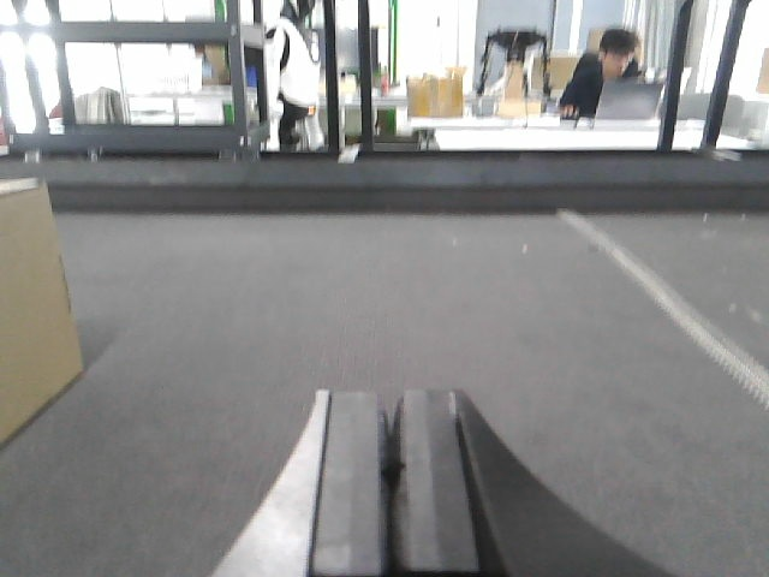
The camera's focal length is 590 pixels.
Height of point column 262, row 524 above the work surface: 17.3 cm.
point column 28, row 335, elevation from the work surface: 5.3 cm.
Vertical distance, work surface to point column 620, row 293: 0.0 cm.
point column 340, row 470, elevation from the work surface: 17.3 cm.
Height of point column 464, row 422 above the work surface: 17.3 cm.
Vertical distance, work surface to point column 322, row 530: 17.3 cm.
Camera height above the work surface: 23.1 cm.
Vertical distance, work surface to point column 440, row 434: 17.3 cm.
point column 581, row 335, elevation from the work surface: 0.0 cm.
